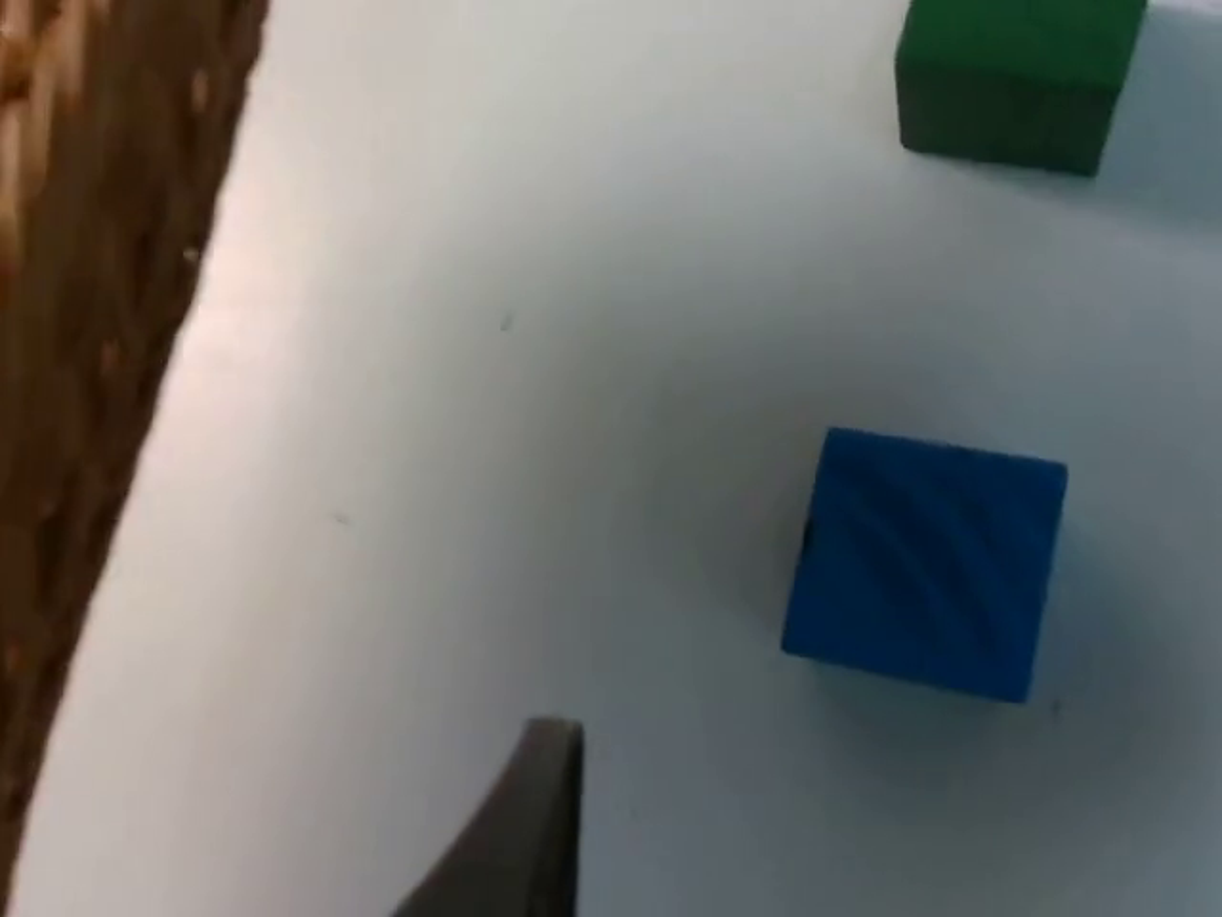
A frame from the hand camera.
For my lab report, what is the width of the blue cube near (927, 562) in cm? Leave out the unit.
4.8
The green cube near (1022, 75) — depth in cm? Leave out the unit.
25.6
